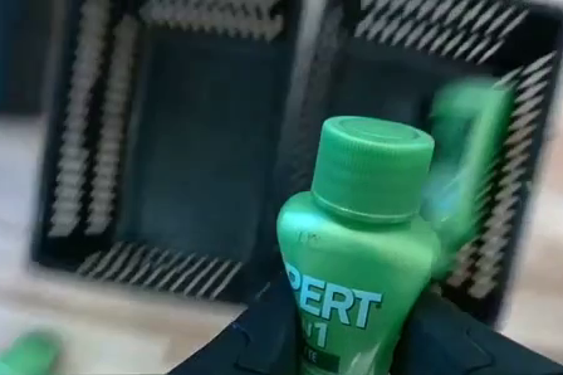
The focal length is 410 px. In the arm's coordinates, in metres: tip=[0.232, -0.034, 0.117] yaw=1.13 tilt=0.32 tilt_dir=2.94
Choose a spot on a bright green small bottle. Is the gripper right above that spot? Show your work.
Bright green small bottle: pixel (358, 243)
Where the gripper would land: (347, 295)
Gap right in the picture ≈ 0.001 m
Gap up in the picture ≈ 0.016 m
Picture right, in the arm's axes = (cos(yaw), sin(yaw)) = (cos(1.13), sin(1.13)) = (0.427, 0.904)
Picture up, in the arm's axes = (-sin(yaw), cos(yaw)) = (-0.904, 0.427)
Move = gap right × picture right + gap up × picture up = 0.001 × (0.427, 0.904) + 0.016 × (-0.904, 0.427) = (-0.014, 0.008) m
Goal = tip + move = (0.232, -0.034) + (-0.014, 0.008) = (0.218, -0.026) m
Length of the move = √((-0.014)² + 0.008²) = 0.016 m
Lined up (within 0.02 m)? 0.016 < 0.02, so yes
